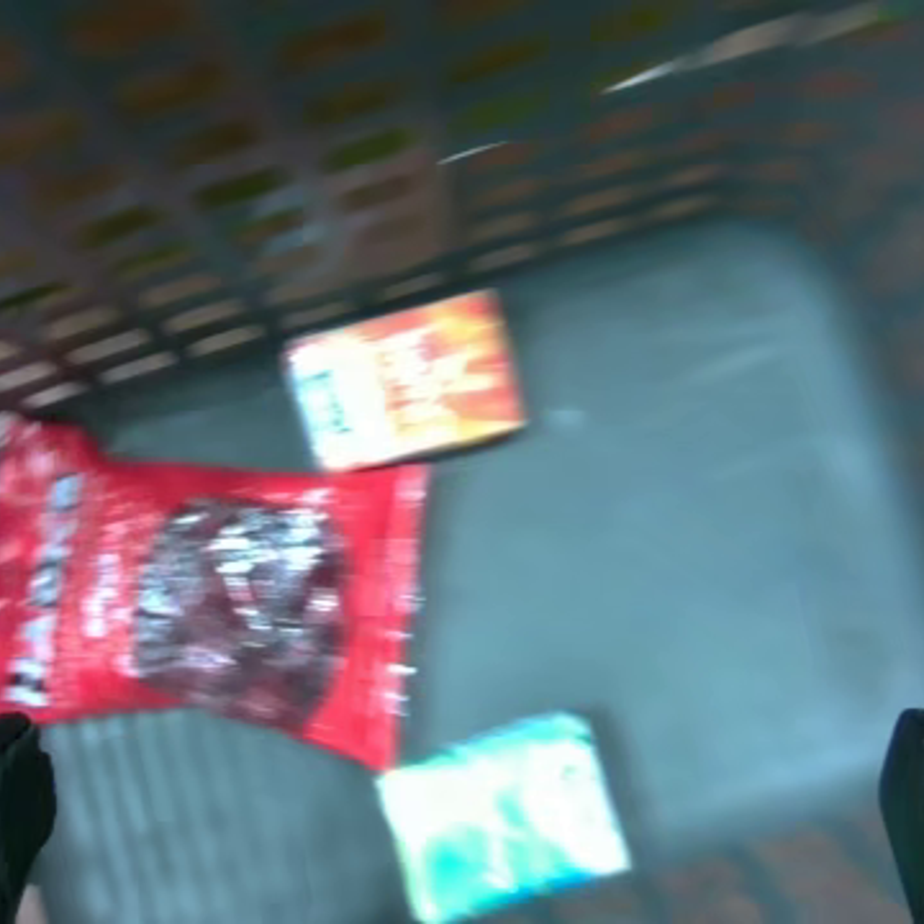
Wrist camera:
In this photo, which way must the red pouch at (186, 586) travel vertically to reach the green packet at (499, 809): up or down?
Options: up | down
Answer: down
If the gripper travels 20 cm the way it's pointing, do its fingertips pass the point level with the green packet at (499, 809)?
Options: Yes | No
Answer: Yes
To put the red pouch at (186, 586) where the green packet at (499, 809) is, should it go right or left in the photo?
Options: left | right
Answer: right
With a forward move of 50 cm, do the fingertips end up beyond where they'd be level with the red pouch at (186, 586)?
Options: Yes | No
Answer: Yes
